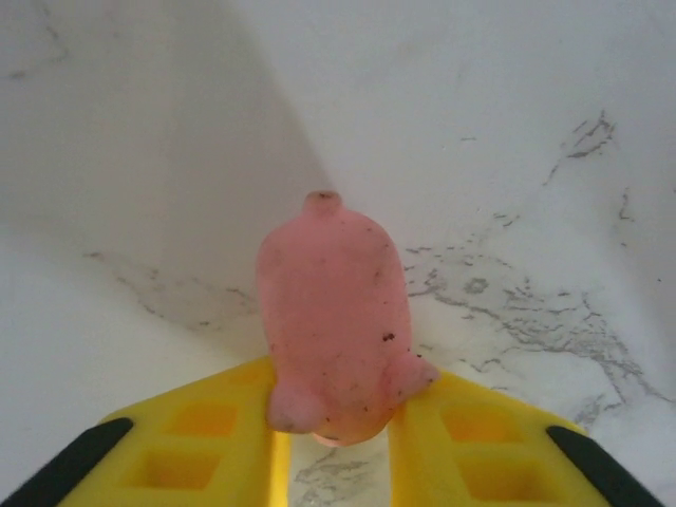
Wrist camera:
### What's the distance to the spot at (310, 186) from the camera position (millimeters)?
91 millimetres.

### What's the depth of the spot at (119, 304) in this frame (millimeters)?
89 millimetres.

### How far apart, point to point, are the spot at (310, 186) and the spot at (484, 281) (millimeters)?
47 millimetres.

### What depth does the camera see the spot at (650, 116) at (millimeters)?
98 millimetres.

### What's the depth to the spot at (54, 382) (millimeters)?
89 millimetres.

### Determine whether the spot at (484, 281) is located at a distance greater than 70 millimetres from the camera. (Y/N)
Y.

